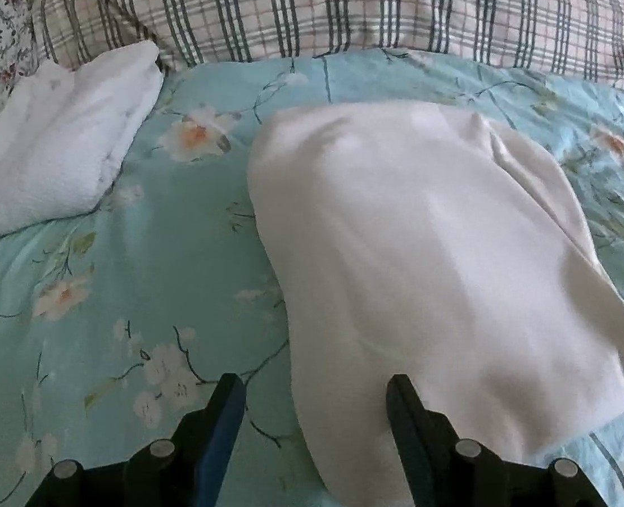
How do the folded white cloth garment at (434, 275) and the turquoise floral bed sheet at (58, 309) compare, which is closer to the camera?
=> Closer: the folded white cloth garment
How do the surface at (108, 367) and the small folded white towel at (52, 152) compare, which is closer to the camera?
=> Closer: the surface at (108, 367)
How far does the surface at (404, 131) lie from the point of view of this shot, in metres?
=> It's about 0.263 metres away.
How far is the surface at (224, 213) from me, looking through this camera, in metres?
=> Somewhere near 0.295 metres.
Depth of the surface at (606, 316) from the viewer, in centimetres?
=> 15.7 centimetres from the camera.
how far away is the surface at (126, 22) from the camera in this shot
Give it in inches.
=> It's 16.2 inches away.
